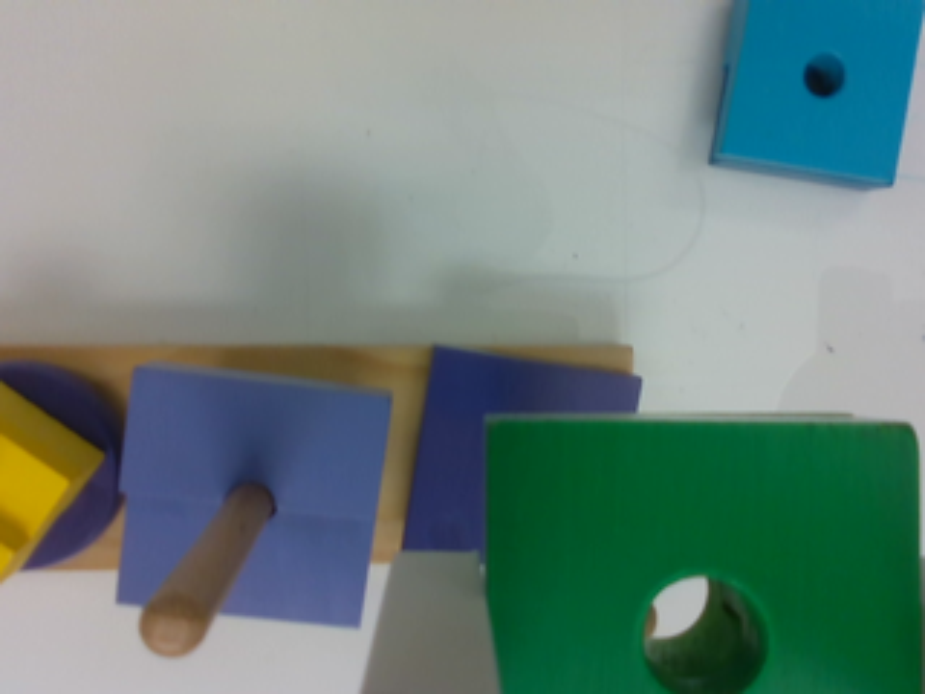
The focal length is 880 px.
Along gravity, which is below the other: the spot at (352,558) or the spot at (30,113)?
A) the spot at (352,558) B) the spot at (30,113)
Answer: B)
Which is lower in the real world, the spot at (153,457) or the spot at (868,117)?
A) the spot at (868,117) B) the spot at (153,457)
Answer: A)
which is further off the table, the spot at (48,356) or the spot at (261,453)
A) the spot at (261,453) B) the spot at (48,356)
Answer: A)
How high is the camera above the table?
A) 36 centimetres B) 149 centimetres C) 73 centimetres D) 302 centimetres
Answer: A)
